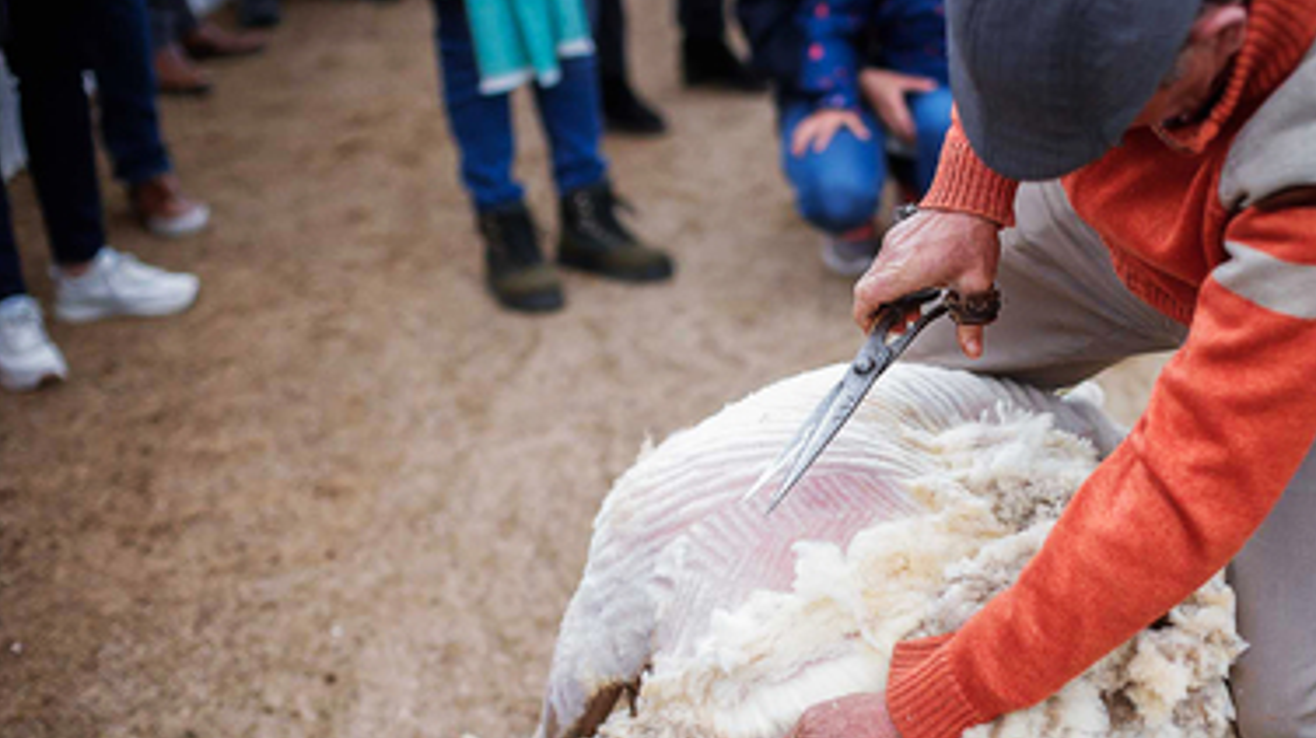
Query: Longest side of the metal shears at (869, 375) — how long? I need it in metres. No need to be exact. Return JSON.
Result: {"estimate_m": 0.31}
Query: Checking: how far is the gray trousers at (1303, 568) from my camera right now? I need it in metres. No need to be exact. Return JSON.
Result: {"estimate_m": 1.60}
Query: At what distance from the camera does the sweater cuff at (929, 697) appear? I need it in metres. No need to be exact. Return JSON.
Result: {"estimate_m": 1.57}
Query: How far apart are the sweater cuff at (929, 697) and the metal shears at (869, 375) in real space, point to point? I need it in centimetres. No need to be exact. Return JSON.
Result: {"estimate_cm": 34}
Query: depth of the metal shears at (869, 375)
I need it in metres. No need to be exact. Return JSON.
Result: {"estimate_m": 1.72}
